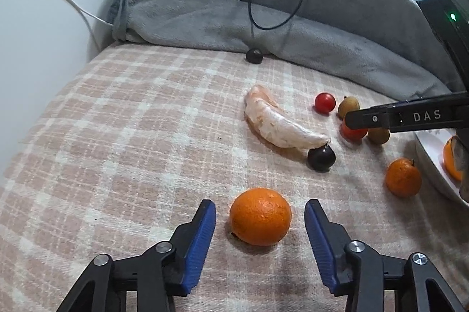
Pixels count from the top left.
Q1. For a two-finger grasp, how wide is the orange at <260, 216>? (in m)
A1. ~0.035 m

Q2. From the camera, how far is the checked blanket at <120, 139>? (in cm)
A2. ~15.3 cm

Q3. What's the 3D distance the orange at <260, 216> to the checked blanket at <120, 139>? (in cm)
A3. ~12.7 cm

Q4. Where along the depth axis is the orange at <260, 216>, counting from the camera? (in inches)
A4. ~4.4 in

